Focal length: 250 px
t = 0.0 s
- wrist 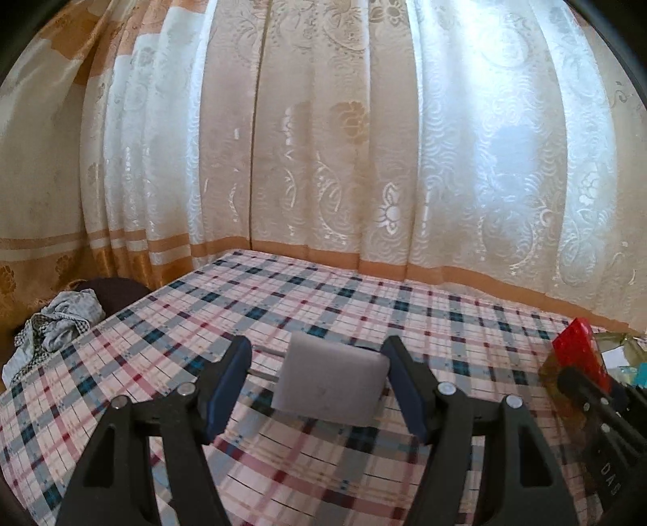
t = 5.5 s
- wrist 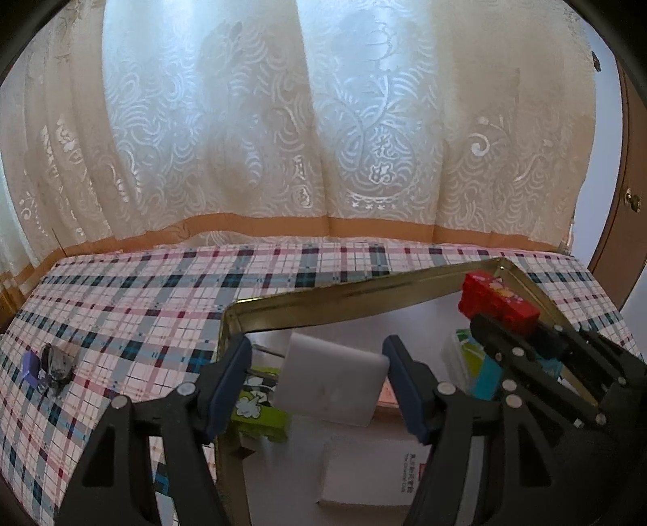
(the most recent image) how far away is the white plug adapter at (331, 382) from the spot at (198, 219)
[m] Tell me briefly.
Around 0.328 meters, point to point.
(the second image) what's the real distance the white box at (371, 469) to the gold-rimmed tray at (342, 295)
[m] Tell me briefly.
Roughly 0.130 meters.
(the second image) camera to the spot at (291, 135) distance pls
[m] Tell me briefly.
Roughly 0.237 meters from the viewpoint.
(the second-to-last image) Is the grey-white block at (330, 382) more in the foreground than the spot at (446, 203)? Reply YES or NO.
YES.
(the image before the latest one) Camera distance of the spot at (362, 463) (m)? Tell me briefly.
Around 0.137 meters.
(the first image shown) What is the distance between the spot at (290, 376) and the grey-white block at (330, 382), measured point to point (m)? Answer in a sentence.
They're about 0.017 meters apart.
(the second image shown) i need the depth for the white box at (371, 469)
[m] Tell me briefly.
About 0.098 meters from the camera.
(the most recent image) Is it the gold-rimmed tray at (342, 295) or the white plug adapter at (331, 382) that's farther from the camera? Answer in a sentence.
The gold-rimmed tray is farther.
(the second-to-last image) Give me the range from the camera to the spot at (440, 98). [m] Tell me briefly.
Estimated at 0.251 meters.
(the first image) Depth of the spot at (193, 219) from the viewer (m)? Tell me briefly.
Maybe 0.483 meters.
